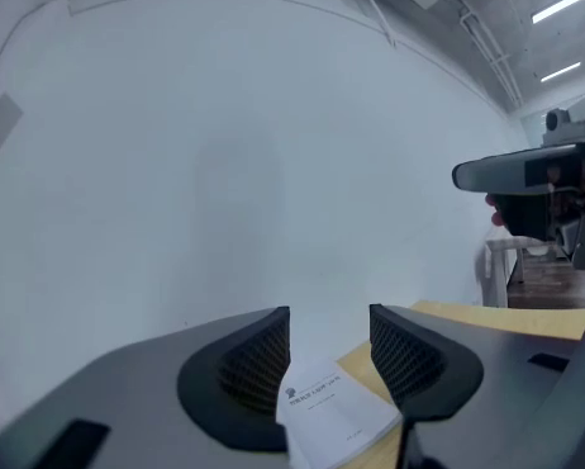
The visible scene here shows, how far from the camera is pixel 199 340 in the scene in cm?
7.9

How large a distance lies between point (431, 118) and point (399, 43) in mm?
633

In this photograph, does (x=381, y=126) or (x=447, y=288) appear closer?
(x=381, y=126)

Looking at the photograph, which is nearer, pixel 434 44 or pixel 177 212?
pixel 177 212

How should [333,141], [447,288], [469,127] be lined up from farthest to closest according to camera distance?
[469,127]
[447,288]
[333,141]

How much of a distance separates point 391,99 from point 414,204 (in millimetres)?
519

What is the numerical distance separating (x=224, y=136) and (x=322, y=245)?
1.267 feet

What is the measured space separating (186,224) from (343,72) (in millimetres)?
783

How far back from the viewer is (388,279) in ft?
1.96

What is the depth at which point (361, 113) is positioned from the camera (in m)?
0.61

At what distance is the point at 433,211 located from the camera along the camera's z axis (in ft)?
2.37

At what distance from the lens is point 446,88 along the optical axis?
3.155 ft

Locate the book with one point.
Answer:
[329,412]

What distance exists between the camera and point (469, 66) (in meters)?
1.46

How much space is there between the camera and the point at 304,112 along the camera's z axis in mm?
529

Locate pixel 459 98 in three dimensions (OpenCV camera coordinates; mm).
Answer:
(1440, -1198, 1044)

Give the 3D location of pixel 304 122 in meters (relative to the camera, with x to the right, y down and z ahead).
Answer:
(0.028, -0.341, 0.527)

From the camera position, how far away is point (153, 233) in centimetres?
39.1
